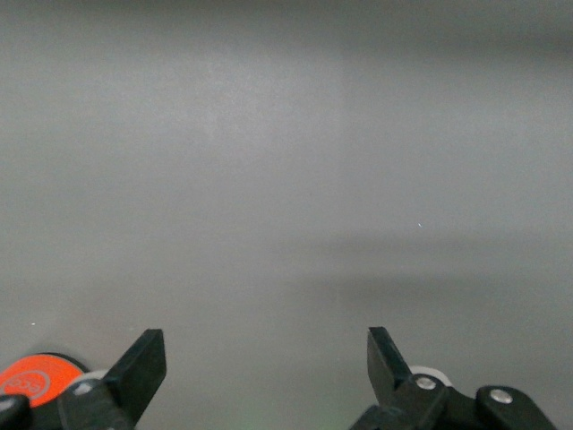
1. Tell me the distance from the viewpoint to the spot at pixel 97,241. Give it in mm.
It's roughly 609 mm from the lens.
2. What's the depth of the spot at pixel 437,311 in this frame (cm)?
Close to 61.4 cm.
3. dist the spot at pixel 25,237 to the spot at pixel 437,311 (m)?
My estimate is 0.744 m.
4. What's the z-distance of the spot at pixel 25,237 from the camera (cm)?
The spot at pixel 25,237 sits about 61.2 cm away.
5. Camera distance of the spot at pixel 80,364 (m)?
About 0.655 m from the camera.
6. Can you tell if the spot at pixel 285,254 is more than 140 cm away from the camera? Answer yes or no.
no
